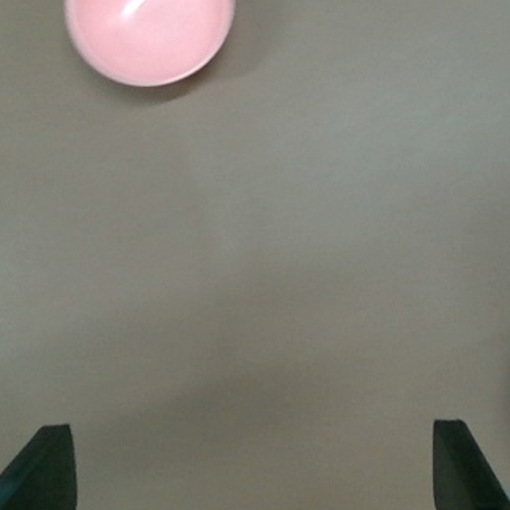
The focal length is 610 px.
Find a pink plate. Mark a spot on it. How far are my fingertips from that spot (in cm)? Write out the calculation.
Where the fingertips would meet: at (255, 433), depth ~ 16.4 cm
Pink plate: at (150, 3), depth ~ 54.5 cm
Forward = object depth - fingertip depth = 54.5 - 16.4 = 38.1 cm
Right of the fingertips ~ -11.9 cm
Down from the fingertips ~ -24.6 cm
Distance = sqrt(forward**2 + right**2 + down**2) = sqrt(38.1**2 + (-11.9)**2 + (-24.6)**2) = 46.9 cm
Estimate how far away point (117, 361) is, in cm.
56.5
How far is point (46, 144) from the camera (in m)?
0.56
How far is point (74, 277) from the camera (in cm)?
56.5
